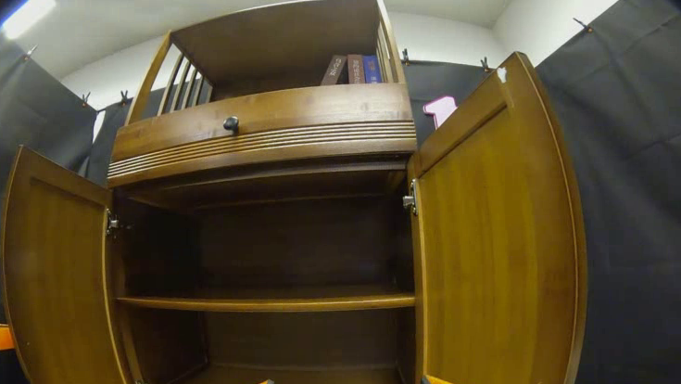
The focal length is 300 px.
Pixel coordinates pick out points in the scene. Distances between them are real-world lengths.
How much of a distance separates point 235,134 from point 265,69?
25.50 inches

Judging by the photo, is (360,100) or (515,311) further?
(360,100)

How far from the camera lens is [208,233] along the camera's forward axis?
0.853 metres

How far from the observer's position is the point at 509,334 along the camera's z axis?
19.2 centimetres

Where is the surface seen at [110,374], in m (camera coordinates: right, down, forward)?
(-0.472, 0.375, 0.344)

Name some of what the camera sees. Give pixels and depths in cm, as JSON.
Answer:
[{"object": "cabinet", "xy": [268, 135], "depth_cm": 48.5}]

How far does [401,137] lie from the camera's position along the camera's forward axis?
47.2 centimetres

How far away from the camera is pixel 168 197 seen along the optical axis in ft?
1.878

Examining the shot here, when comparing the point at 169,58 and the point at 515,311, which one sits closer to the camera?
the point at 515,311

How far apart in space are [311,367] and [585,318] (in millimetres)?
872

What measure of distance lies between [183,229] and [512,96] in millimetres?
838

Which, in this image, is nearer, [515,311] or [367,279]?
[515,311]

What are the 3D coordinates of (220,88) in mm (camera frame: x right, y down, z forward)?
(-462, -482, 1046)

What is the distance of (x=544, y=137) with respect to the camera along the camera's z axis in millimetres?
167

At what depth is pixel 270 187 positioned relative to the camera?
60.5 centimetres

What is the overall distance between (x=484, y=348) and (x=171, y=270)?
74.0 centimetres

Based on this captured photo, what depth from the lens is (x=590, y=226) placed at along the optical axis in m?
0.820

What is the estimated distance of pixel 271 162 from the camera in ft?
1.547
